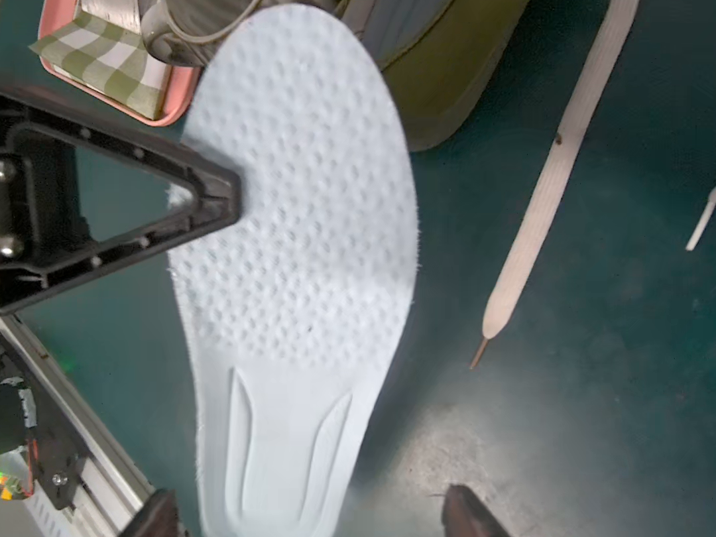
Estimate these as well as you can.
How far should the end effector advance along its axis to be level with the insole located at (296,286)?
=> 0.075 metres
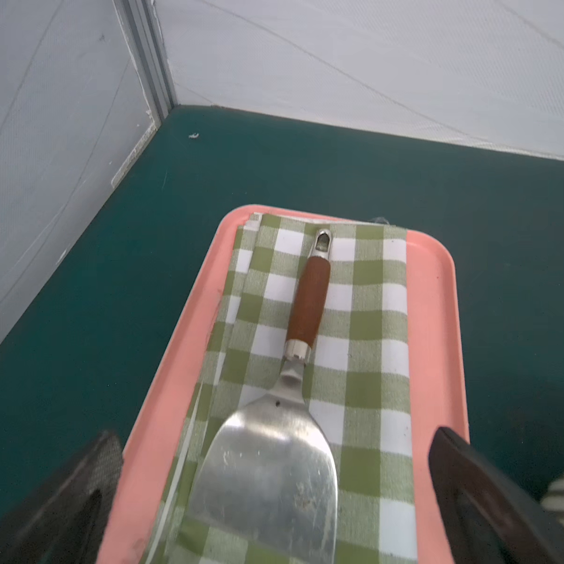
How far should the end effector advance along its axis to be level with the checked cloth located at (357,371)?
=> 0.110 metres
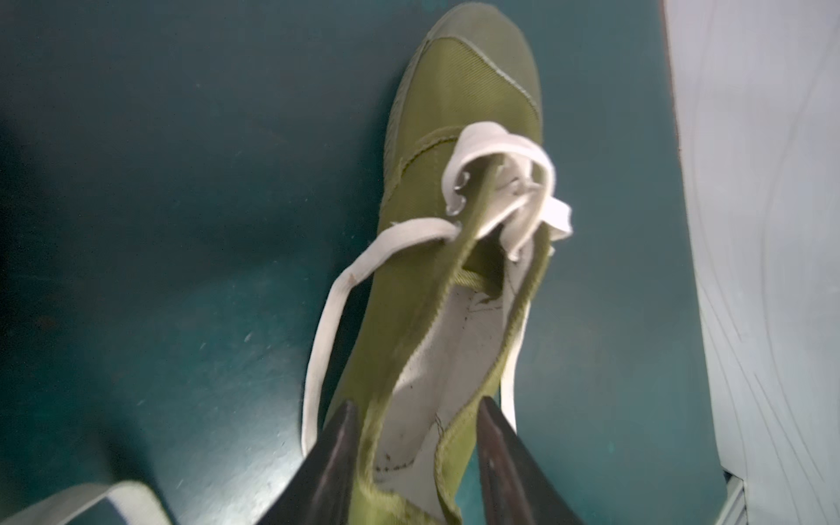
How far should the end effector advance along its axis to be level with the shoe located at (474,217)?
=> 0.027 metres
